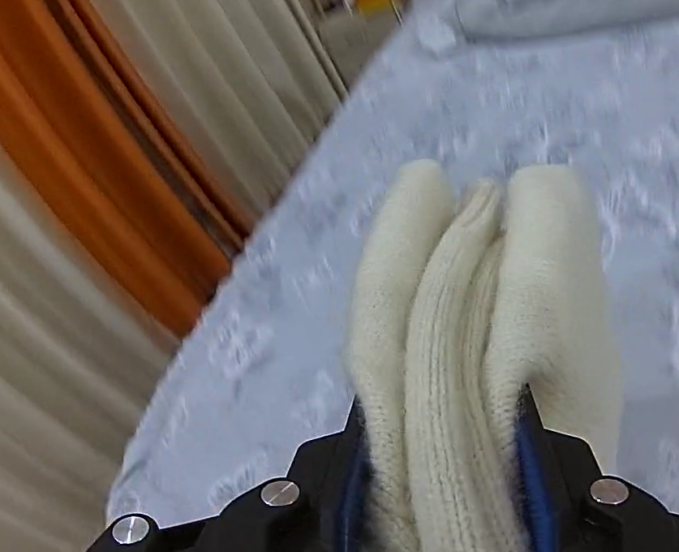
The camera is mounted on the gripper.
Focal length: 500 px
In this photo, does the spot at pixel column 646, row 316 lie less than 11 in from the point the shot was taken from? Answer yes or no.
no

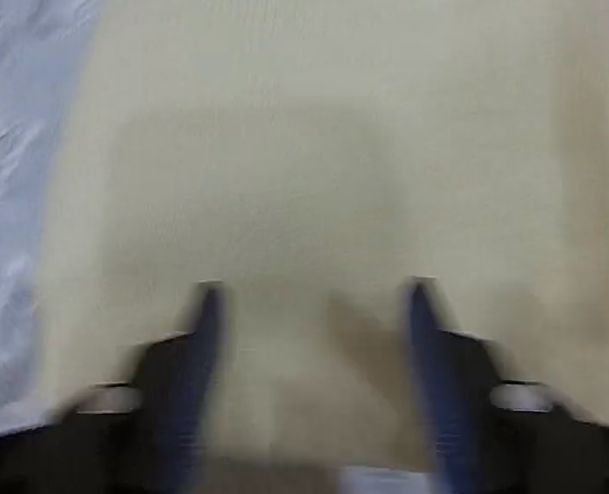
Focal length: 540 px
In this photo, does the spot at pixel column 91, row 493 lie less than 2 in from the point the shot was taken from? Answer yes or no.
no

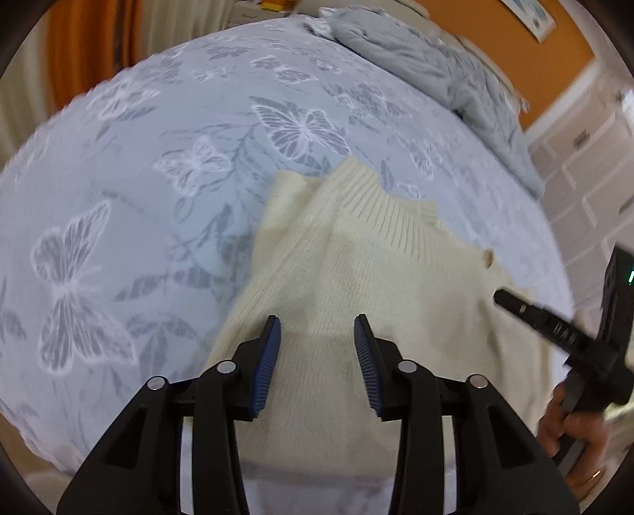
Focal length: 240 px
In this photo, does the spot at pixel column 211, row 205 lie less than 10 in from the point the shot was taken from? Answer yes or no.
yes

